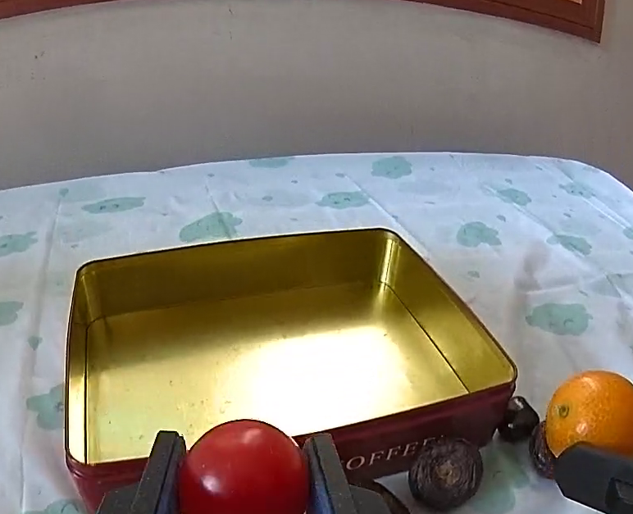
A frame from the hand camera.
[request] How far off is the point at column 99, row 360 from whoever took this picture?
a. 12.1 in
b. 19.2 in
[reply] a
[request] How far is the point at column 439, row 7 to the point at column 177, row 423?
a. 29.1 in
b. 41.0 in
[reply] a
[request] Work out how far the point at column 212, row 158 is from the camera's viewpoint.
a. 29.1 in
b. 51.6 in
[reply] a
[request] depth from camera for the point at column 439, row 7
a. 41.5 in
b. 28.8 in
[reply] b
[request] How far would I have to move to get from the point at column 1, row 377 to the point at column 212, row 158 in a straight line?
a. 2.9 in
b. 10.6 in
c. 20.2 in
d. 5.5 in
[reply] c
